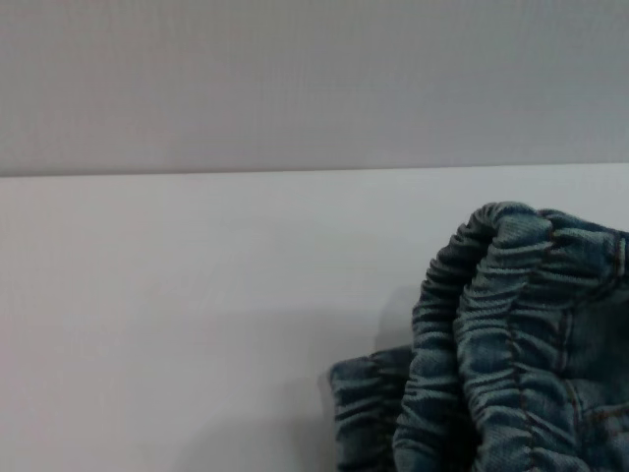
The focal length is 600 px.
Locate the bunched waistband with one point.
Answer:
(510, 324)

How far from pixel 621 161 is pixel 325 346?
222mm

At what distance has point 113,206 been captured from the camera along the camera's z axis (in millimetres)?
294

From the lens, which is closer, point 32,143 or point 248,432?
point 248,432

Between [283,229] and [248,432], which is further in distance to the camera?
[283,229]

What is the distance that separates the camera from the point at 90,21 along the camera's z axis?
0.259 meters

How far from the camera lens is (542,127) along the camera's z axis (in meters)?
0.332

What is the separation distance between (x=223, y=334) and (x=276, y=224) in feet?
0.222

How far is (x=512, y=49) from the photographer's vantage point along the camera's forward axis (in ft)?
0.962

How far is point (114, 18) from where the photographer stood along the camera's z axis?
25.9 cm

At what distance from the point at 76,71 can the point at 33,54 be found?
18 mm

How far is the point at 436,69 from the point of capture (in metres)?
0.296

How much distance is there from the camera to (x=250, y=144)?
317 mm

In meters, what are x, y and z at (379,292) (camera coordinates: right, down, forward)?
(0.032, 0.024, 0.269)

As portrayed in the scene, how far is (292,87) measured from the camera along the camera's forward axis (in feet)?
0.965

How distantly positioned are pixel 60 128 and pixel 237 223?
0.326ft

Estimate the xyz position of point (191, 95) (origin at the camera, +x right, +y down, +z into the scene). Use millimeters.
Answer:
(-57, -69, 292)
